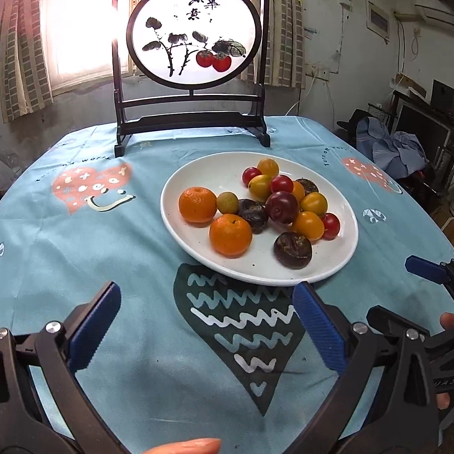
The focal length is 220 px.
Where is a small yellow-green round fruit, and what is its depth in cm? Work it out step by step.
Location: (228, 202)
Edges: (216, 202), (238, 202)
Size in pixels = 238 − 216 = 22 px
True size ≈ 2.4 cm
Distance from the camera = focal length × true size / size in pixels = 220 × 2.4 / 22 = 24.0 cm
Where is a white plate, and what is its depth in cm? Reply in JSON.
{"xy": [218, 172], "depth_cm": 33.8}
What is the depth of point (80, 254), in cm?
22.3
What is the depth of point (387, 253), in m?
0.223
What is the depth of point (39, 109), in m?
0.813
